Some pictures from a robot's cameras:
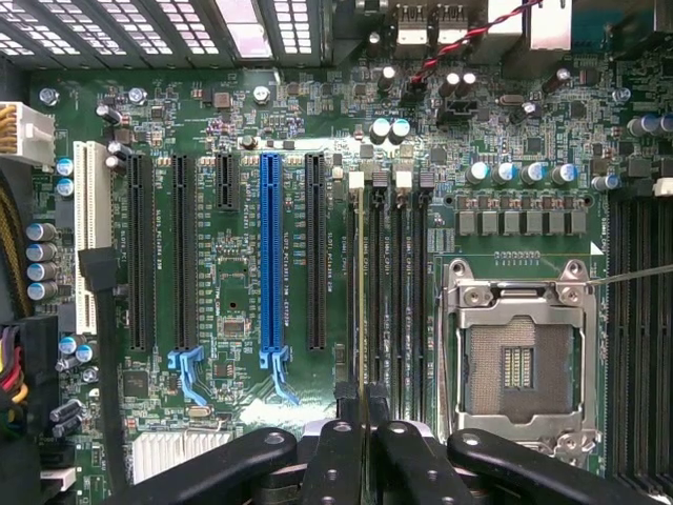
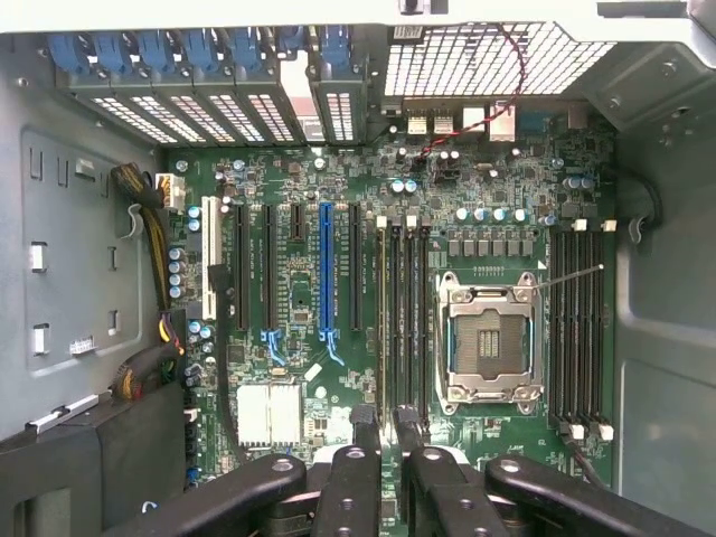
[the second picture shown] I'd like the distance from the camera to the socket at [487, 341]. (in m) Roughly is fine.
0.31 m
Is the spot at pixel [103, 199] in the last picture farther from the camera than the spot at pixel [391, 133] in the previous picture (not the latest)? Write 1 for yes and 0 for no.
1
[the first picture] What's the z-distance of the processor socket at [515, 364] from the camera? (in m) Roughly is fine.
0.20 m
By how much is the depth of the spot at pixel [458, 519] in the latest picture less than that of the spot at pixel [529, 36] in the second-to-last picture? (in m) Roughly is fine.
0.09 m
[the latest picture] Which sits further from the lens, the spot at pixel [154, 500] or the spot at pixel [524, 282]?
the spot at pixel [524, 282]
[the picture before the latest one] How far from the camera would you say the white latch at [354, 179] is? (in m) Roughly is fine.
0.18 m
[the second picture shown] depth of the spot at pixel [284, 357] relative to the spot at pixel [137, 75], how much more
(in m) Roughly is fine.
0.11 m
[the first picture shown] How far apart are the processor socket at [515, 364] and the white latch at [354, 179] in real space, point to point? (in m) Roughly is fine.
0.12 m
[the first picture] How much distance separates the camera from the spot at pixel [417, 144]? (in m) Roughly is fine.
0.20 m
